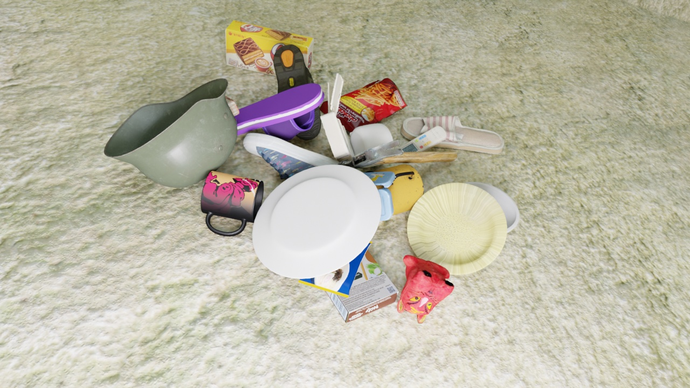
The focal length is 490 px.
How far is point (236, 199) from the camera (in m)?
0.888
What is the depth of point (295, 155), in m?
1.009
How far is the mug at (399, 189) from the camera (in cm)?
99.4
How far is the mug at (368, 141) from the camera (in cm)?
111.9
